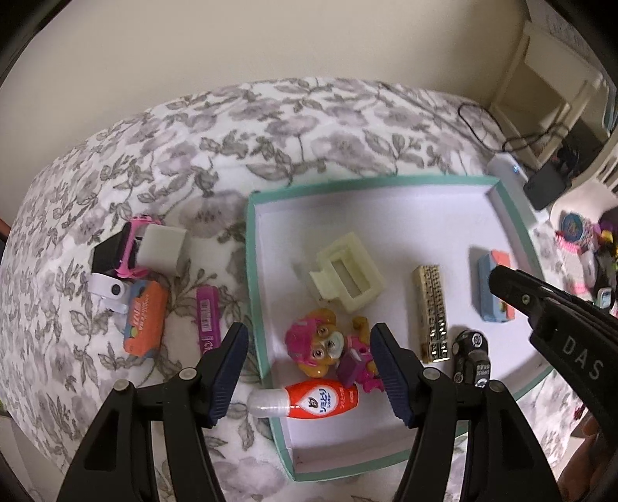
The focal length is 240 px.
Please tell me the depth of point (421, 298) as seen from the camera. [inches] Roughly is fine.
7
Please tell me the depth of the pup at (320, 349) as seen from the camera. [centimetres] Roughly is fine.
14
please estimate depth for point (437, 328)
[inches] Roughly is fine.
6
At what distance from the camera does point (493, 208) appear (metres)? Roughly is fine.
0.23
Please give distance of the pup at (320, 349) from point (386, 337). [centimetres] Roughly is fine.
6
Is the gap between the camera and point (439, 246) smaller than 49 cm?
yes
